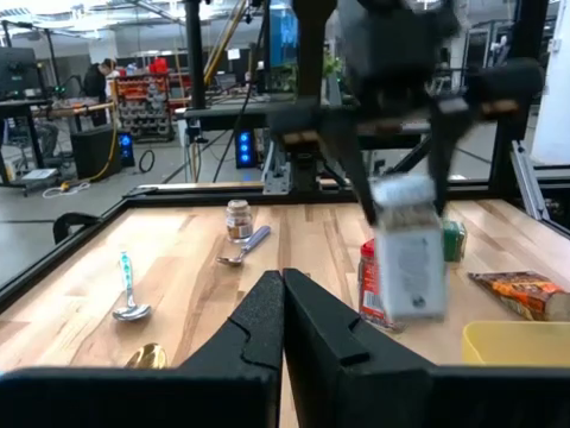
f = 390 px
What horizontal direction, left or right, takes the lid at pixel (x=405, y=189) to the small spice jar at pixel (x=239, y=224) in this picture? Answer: left
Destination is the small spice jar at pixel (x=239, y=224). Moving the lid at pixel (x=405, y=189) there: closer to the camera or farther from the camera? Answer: farther
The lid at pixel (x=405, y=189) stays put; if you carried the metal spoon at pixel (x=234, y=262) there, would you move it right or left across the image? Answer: right
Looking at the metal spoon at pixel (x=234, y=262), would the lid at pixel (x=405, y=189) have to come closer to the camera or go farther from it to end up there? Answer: farther
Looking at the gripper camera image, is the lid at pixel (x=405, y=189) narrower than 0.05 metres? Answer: yep
